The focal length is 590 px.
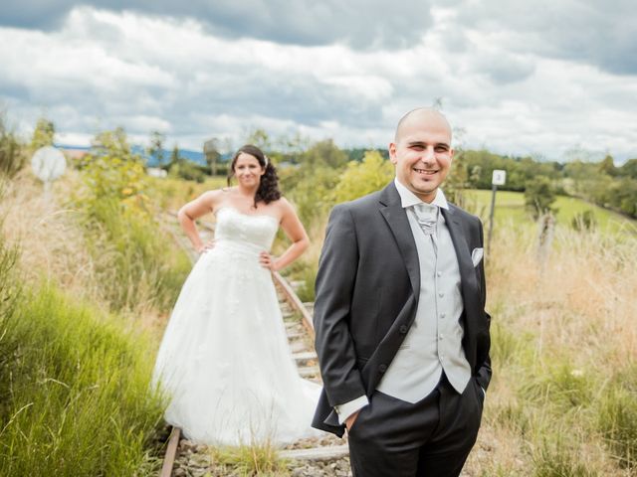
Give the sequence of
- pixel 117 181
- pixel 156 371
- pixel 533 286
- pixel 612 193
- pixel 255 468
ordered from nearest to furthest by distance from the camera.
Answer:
pixel 255 468
pixel 156 371
pixel 533 286
pixel 117 181
pixel 612 193

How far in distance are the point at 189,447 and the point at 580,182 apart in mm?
17116

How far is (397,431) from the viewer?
2.10 meters

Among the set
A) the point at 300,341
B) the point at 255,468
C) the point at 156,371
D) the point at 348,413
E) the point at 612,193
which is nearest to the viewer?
the point at 348,413

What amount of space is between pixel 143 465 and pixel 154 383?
3.24 ft

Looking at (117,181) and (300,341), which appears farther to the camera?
(117,181)

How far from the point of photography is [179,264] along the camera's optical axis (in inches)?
424

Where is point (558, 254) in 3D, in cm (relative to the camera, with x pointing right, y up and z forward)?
(358, -24, 877)

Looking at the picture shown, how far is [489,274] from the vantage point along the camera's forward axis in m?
8.73

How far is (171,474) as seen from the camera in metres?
3.87

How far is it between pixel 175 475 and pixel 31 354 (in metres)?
1.24

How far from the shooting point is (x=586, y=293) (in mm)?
6934

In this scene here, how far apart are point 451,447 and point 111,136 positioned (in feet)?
31.6

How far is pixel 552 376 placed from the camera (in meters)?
5.12

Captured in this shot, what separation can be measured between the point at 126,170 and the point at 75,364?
22.2 ft

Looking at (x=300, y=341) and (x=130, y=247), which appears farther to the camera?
(x=130, y=247)

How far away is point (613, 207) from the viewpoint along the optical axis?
14.9m

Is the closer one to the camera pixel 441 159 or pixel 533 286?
pixel 441 159

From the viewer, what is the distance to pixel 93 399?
3.51 meters

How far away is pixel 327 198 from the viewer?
13.9 meters

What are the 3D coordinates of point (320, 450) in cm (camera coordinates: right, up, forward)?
(2, -153, 423)

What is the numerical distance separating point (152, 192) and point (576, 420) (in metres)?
11.1

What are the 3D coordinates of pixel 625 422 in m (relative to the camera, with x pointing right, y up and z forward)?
(2.16, -1.30, 4.13)
